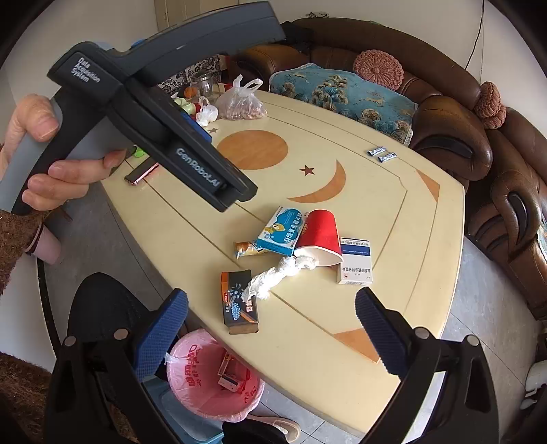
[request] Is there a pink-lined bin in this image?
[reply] yes
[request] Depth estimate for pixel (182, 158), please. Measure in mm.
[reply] Pixel (182, 158) sits about 86 millimeters away.
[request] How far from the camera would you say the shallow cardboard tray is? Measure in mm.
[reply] I can't spot any shallow cardboard tray.
